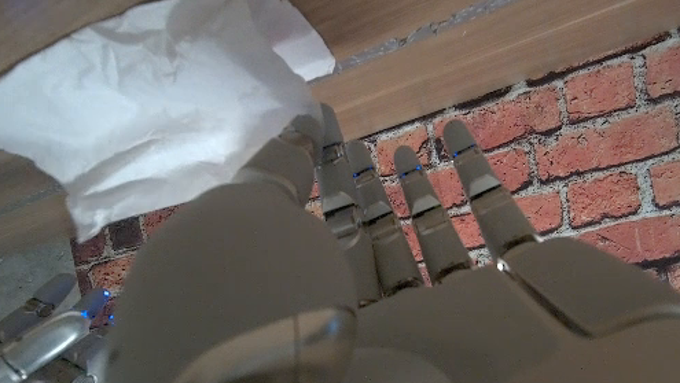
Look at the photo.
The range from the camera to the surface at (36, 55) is 6.0 inches.
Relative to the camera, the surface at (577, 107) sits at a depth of 16.4 inches.
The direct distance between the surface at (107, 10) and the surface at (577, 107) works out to 20.3 inches.
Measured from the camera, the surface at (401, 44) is 9.1 inches away.
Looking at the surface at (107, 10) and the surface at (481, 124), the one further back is the surface at (481, 124).
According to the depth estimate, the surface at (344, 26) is 7.5 inches from the camera.
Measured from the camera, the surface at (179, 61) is 5.9 inches away.
